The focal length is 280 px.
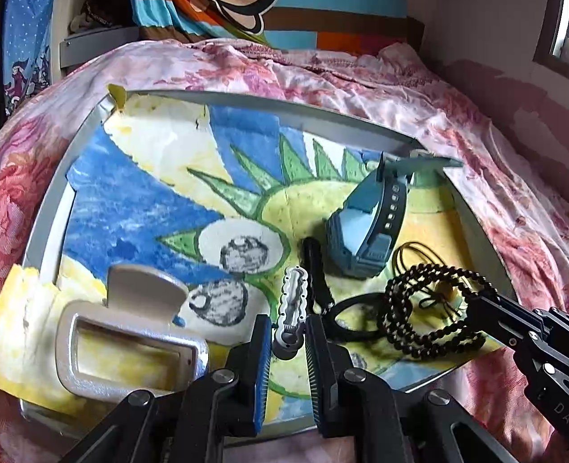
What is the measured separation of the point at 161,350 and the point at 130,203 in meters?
0.101

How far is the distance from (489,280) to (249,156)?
257 millimetres

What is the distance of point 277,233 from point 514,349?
17.1cm

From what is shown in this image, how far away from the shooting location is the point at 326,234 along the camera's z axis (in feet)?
0.649

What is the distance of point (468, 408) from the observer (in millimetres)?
144

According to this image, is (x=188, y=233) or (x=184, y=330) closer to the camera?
(x=184, y=330)

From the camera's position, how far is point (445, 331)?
0.474 ft

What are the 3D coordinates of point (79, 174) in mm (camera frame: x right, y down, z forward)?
(-141, -42, 150)

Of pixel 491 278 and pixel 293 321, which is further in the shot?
pixel 491 278

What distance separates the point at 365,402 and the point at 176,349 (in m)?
0.077

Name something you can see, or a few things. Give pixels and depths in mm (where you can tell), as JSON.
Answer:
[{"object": "grey tray", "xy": [50, 209]}, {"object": "white hair clip", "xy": [294, 303], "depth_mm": 131}, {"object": "blue watch", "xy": [370, 227]}, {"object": "black hair tie", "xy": [349, 321]}, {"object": "open beige box", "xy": [130, 344]}]

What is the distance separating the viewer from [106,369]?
91 mm

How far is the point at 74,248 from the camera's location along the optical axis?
4.80 inches

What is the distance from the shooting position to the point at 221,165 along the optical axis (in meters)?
0.214

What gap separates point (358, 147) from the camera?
0.974 feet

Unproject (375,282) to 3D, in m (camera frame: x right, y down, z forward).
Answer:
(0.064, 0.035, 0.184)

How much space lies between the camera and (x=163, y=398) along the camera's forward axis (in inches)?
2.64
